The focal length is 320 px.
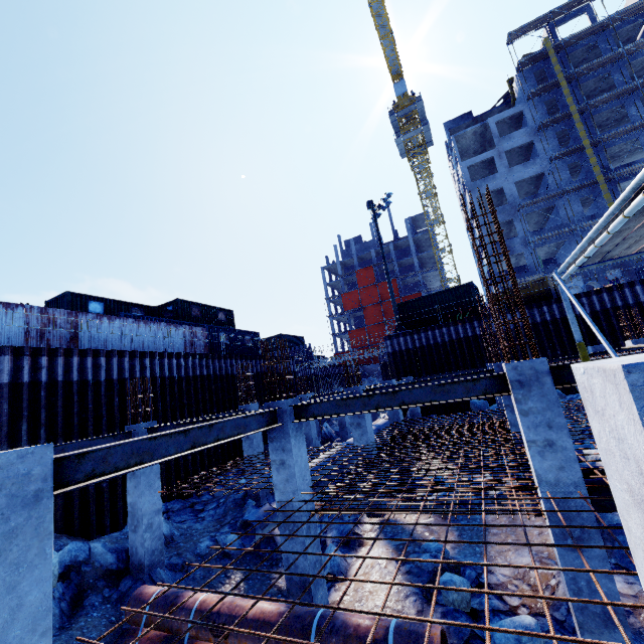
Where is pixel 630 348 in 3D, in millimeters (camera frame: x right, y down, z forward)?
(8396, 726, 8766)

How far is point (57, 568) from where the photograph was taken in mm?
7527

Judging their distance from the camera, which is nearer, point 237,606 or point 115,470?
point 115,470

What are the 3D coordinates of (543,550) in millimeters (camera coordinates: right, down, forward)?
(5093, 5254, 7391)

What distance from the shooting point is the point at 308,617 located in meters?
5.43

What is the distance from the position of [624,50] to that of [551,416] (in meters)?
46.3

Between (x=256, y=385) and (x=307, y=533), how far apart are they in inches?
614

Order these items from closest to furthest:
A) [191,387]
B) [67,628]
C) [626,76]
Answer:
[67,628]
[191,387]
[626,76]

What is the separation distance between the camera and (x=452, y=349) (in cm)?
2209

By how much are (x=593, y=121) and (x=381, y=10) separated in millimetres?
33448

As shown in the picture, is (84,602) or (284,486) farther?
(84,602)

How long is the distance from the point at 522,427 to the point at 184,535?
39.2 ft

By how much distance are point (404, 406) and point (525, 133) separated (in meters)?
42.9

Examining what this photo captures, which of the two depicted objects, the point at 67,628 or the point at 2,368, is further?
the point at 2,368

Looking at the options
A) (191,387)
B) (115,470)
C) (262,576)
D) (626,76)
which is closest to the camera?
(115,470)

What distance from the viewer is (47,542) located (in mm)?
3055

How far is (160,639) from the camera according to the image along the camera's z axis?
6.37 metres

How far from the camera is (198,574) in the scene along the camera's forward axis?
942 centimetres

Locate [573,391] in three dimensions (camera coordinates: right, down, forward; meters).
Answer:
(14.73, 4.10, 18.89)

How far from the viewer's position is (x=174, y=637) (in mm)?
6359

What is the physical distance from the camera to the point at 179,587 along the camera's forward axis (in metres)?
3.96

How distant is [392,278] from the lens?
208ft

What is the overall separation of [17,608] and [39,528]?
1.91 ft
